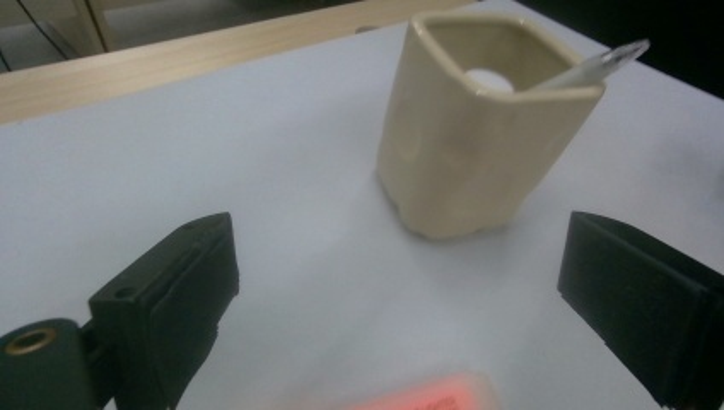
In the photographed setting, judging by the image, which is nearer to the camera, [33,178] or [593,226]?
[593,226]

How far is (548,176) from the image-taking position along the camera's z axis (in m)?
0.295

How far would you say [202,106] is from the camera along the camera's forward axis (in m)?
0.281

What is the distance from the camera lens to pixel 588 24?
0.627 m

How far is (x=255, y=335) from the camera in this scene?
17.9 cm

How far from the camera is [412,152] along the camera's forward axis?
197 mm

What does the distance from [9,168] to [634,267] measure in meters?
0.301

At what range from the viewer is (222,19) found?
5.682ft

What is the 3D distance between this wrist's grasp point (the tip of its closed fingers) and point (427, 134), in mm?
82

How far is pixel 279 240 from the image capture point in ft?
0.710

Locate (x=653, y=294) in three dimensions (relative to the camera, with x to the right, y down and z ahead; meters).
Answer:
(0.053, 0.016, 0.068)

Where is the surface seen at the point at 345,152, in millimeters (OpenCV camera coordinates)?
(-12, -39, 274)

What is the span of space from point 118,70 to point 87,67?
25mm

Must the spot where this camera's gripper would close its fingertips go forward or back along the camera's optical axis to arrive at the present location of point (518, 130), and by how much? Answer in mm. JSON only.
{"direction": "forward", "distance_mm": 51}

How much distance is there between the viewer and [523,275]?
0.747 feet

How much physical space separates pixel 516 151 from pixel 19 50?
6.056 ft

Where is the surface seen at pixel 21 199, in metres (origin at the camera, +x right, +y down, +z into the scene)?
(-0.191, -0.004, 0.206)

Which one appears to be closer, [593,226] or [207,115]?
[593,226]

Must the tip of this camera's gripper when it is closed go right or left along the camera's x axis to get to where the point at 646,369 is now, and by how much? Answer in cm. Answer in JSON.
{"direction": "right", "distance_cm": 4.4}

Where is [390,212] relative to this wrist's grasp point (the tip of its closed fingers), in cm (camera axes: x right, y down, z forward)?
(0.9, -0.3, 13.0)

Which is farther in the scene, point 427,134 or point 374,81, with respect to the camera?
point 374,81

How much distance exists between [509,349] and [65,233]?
0.245 meters

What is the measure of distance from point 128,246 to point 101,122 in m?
0.111

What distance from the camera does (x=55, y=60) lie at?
4.418 ft

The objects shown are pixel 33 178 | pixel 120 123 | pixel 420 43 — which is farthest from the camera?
pixel 120 123

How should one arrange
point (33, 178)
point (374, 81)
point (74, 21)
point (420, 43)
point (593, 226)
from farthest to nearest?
point (74, 21) > point (374, 81) > point (33, 178) > point (420, 43) > point (593, 226)
